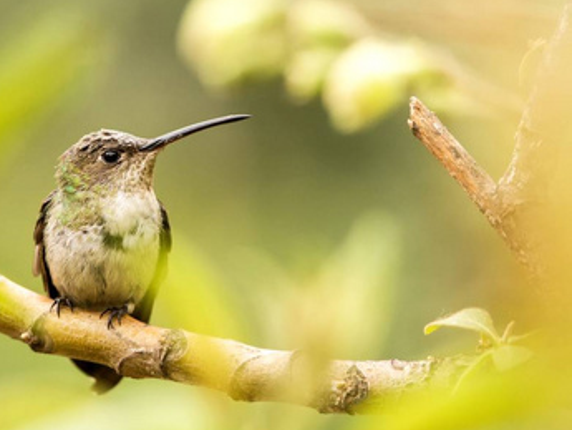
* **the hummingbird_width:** 2.6 centimeters.
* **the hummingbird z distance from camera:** 35.5 centimeters.
